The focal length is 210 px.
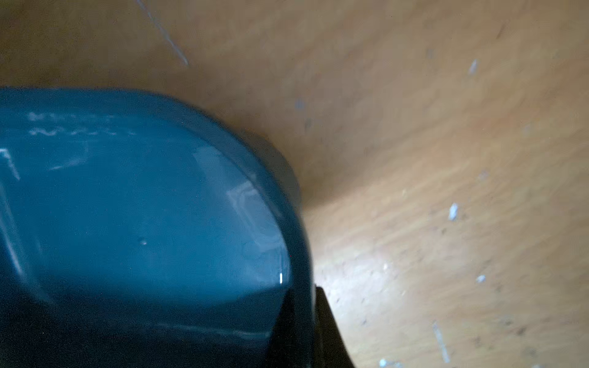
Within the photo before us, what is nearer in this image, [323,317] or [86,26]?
[323,317]

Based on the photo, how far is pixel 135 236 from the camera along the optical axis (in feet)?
0.424

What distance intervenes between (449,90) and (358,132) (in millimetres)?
51

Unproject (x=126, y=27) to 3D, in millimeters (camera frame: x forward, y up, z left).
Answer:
(122, 86, 101)

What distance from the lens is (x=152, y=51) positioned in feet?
0.404

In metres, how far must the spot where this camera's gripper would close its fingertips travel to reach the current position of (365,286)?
0.062

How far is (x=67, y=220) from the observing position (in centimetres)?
12.8

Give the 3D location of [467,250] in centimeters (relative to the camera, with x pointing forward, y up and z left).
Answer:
(12.5, -3.8, -10.4)

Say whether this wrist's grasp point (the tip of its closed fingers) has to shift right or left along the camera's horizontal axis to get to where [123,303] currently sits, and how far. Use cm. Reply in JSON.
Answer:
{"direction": "left", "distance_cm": 11.2}

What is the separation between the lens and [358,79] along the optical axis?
4.50 inches

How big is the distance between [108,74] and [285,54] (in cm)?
11.2

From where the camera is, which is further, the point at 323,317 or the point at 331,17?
the point at 331,17

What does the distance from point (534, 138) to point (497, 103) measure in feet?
0.089

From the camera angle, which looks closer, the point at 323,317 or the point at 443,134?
the point at 323,317

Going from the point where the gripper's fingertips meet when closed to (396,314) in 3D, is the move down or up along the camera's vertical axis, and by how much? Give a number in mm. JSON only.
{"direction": "down", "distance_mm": 31}

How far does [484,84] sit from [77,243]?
253 mm

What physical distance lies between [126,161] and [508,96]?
0.712ft

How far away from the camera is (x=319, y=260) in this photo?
13.5 centimetres

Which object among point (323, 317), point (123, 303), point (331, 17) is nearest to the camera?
point (323, 317)

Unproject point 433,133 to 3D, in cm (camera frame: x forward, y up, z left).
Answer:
(11.5, 2.6, -7.7)

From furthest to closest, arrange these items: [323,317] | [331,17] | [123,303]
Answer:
1. [123,303]
2. [331,17]
3. [323,317]

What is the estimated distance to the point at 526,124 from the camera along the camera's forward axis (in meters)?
0.110

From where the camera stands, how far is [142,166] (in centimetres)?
12.3

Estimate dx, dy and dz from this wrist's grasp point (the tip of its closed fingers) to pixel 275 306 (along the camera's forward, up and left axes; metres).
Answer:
(0.018, -0.013, 0.012)

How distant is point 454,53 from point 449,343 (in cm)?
16.7

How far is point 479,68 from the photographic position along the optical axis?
0.353ft

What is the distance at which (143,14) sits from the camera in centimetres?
12.0
